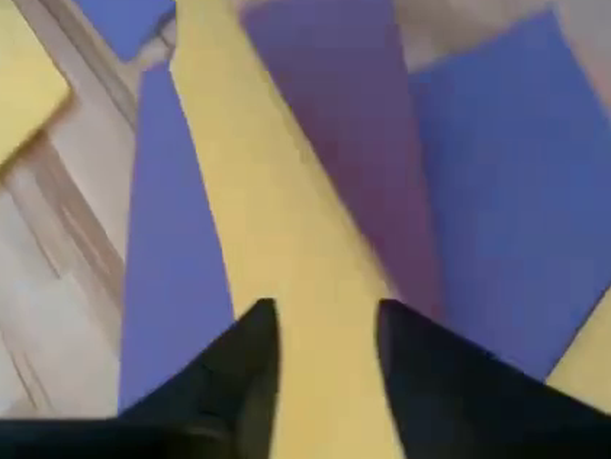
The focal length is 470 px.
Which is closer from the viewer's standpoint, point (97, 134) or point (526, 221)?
point (526, 221)

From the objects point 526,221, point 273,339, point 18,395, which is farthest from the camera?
point 18,395

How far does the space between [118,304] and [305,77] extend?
8.82 inches

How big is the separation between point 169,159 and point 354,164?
0.153m

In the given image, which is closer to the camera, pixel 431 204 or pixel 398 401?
pixel 398 401

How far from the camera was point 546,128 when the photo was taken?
0.291 metres

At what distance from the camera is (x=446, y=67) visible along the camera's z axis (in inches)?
12.49

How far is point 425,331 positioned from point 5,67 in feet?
1.691

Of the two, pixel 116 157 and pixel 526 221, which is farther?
pixel 116 157

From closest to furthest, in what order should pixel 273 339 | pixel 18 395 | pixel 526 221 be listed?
pixel 273 339, pixel 526 221, pixel 18 395

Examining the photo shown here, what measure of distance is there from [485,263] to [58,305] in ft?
1.084

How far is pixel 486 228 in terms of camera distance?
0.948ft

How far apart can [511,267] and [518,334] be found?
0.039 meters

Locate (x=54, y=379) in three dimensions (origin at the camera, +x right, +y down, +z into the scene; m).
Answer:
(-0.203, 0.121, 0.369)

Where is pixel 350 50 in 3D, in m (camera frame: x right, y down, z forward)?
(0.032, -0.128, 0.339)

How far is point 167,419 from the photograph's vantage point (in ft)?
0.179

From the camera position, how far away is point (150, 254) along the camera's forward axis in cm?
36.0

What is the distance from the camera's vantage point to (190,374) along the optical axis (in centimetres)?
6.7

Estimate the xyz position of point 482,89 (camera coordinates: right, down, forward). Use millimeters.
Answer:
(114, -90, 307)

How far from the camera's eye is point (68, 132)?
414 millimetres

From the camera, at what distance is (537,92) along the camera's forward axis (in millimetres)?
297

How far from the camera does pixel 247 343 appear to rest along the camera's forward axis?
0.078 meters

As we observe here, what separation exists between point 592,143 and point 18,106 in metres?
0.471
